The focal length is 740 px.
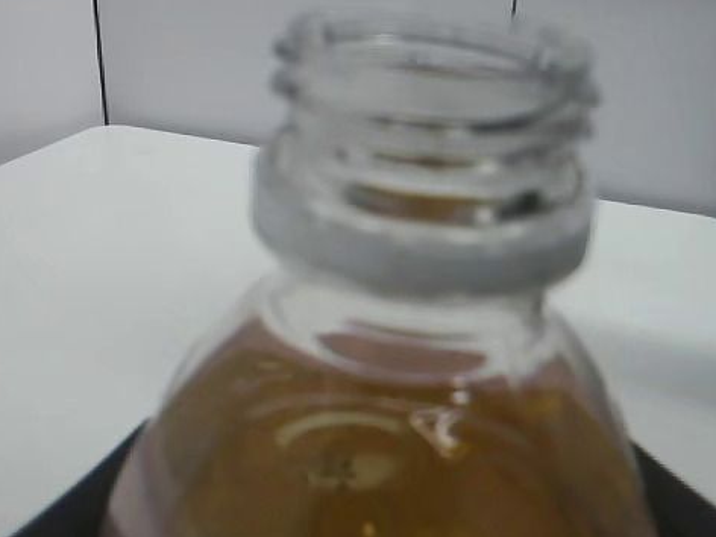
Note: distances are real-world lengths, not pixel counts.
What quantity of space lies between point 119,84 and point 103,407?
47.4 centimetres

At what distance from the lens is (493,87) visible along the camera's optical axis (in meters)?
0.630

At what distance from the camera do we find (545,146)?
2.107ft

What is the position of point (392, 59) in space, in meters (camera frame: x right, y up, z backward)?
(0.029, 0.180, -0.642)

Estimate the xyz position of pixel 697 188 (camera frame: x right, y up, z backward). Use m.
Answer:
(0.282, 0.066, -0.625)

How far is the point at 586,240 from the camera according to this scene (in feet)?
1.840

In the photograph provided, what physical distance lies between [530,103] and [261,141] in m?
0.257

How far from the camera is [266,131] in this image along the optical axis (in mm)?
717

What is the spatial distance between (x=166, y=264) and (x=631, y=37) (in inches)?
15.78

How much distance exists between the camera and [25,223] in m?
0.525

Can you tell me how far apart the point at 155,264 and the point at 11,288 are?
85 millimetres

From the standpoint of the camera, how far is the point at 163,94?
73.1cm

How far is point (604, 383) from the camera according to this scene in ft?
1.296

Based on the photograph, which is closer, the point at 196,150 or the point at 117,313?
the point at 117,313

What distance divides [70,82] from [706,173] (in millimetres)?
574

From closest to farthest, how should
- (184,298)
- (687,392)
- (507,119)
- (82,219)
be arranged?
(687,392)
(184,298)
(82,219)
(507,119)

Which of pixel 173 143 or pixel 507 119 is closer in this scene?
pixel 507 119

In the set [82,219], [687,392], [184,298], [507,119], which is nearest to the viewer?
[687,392]

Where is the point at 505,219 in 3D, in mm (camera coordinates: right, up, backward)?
(115, 38, -578)

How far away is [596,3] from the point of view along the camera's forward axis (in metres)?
0.589

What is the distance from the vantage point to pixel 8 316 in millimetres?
418

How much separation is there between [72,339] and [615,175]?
45.8 centimetres
